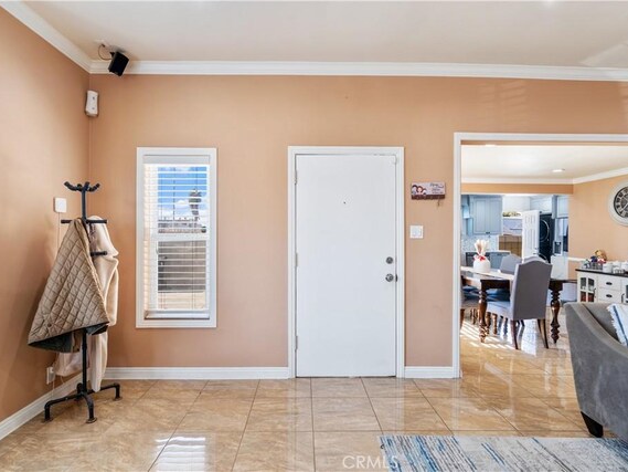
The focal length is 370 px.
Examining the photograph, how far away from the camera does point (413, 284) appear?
3.26 meters

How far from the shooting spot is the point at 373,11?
8.15 ft

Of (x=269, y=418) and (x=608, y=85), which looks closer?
(x=269, y=418)

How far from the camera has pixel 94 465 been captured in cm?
202

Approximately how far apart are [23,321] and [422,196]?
3146 millimetres

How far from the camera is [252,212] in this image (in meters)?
3.23

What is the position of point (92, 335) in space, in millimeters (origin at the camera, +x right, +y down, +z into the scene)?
(-1617, 724, 2654)

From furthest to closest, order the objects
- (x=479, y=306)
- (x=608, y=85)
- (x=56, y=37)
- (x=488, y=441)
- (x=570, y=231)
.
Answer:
(x=570, y=231)
(x=479, y=306)
(x=608, y=85)
(x=56, y=37)
(x=488, y=441)

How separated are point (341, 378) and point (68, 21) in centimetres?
347

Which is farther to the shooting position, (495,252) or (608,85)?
(495,252)

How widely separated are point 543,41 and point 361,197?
1810mm

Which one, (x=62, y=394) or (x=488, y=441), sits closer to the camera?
(x=488, y=441)

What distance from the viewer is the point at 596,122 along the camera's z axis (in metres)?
3.34

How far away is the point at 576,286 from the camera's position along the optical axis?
6954 millimetres

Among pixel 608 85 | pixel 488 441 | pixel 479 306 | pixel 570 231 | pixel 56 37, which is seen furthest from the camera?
pixel 570 231

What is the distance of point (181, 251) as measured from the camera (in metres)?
3.21

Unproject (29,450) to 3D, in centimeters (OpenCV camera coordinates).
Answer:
(-170, 128, 216)

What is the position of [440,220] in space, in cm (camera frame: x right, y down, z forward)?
(113, -14, 327)

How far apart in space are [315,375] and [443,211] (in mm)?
1834

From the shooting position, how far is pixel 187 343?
321cm

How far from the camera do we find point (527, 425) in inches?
98.0

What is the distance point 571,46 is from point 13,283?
4393 millimetres

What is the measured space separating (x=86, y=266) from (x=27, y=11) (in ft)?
5.70
